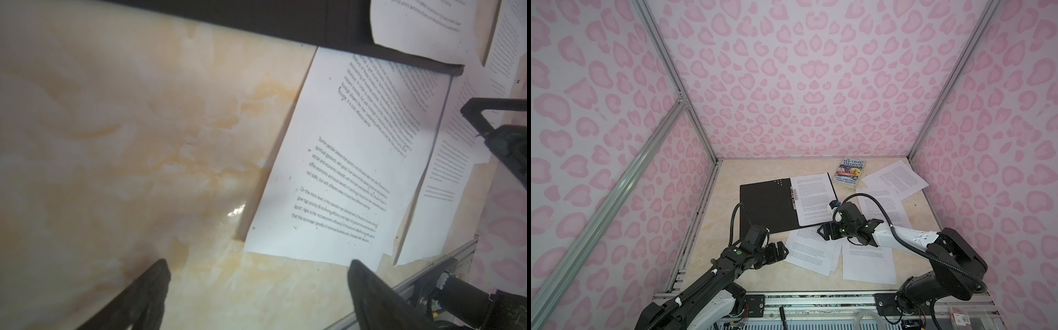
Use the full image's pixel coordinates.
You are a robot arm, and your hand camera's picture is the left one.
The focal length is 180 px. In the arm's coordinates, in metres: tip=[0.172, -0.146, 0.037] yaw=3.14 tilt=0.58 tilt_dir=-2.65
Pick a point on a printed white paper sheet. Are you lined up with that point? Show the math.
Printed white paper sheet: pixel (342, 170)
Going straight down, the gripper lands at: (231, 240)
Error right in the image ≈ 0.105 m
Error up in the image ≈ 0.031 m
Image right, in the arm's axes = (cos(yaw), sin(yaw)) = (cos(3.14), sin(3.14)) = (-1.000, 0.002)
Image up, in the arm's axes = (-sin(yaw), cos(yaw)) = (-0.002, -1.000)
Move = error right × image right + error up × image up = 0.105 × (-1.000, 0.002) + 0.031 × (-0.002, -1.000) = (-0.105, -0.031) m
Target = tip + move = (0.172, -0.146) + (-0.105, -0.031) = (0.067, -0.177) m
Length of the move = √((-0.105)² + (-0.031)²) = 0.109 m
Lined up (within 0.02 m)? 0.109 ≥ 0.02, so no
